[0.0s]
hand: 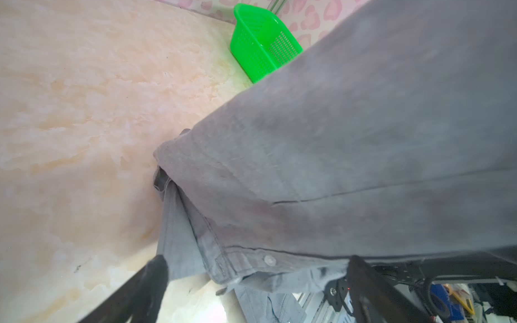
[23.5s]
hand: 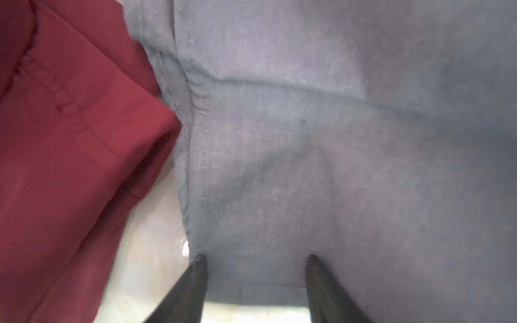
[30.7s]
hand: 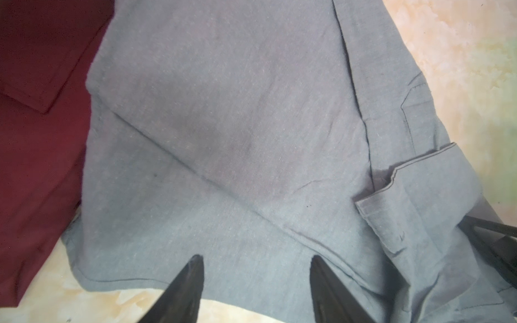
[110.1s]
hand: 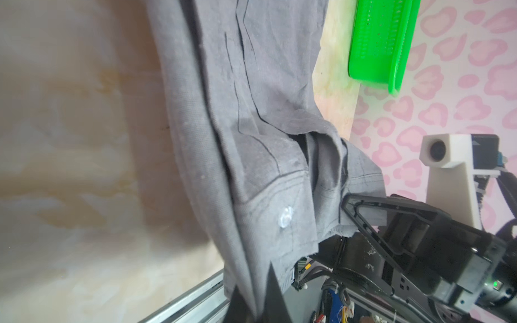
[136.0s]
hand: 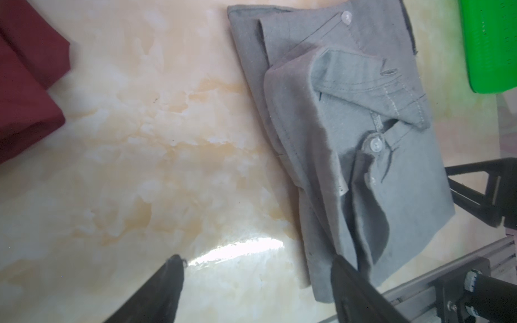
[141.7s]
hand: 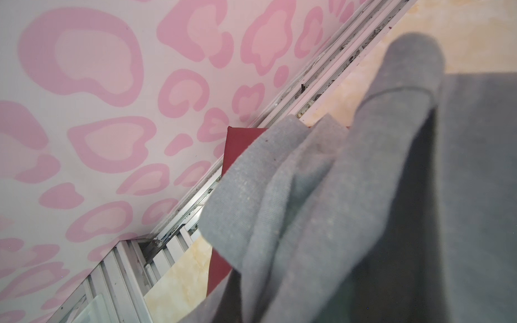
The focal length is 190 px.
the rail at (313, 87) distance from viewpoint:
274 millimeters
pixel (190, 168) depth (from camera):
291 millimeters
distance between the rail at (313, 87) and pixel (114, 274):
393 millimeters
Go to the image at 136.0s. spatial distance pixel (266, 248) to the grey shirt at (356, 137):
123 millimeters
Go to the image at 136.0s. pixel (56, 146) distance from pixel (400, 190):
267 millimeters
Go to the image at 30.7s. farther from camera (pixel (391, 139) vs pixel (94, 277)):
pixel (391, 139)
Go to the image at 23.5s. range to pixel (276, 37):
76 millimeters
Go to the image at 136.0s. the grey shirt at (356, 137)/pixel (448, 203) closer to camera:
the grey shirt at (356, 137)
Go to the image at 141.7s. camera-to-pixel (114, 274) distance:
278 millimeters
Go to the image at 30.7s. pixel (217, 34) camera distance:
172 millimeters
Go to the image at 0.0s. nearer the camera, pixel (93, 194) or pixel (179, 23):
pixel (93, 194)
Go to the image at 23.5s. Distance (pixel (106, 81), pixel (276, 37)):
69 millimeters
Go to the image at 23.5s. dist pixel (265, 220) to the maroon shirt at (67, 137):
87 millimeters
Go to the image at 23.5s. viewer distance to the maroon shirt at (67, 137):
70 millimeters
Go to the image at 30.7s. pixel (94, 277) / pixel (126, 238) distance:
35 millimeters
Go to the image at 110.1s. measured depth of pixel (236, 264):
74 millimeters
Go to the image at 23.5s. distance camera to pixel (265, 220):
90 millimeters
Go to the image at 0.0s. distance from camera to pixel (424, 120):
68 millimeters
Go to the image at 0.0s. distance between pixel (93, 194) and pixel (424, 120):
322 millimeters
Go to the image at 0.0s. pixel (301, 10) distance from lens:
673 millimeters
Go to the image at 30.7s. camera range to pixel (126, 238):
154 millimeters
